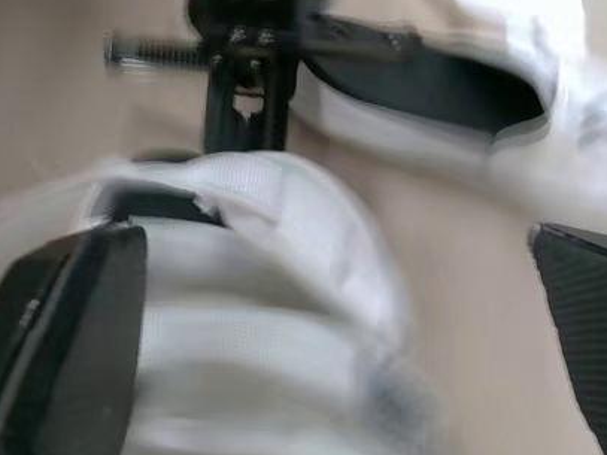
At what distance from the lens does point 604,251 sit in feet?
0.268

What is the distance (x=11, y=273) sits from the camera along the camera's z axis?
73 mm

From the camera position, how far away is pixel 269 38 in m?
0.201

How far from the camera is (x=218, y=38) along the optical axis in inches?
7.90

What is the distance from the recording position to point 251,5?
0.626ft

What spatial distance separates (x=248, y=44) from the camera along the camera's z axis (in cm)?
20.2

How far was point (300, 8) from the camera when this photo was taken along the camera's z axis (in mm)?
194

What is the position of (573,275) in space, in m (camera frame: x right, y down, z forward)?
(0.041, 0.007, 0.090)

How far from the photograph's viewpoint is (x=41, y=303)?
0.066 meters

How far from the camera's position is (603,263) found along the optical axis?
0.082 metres
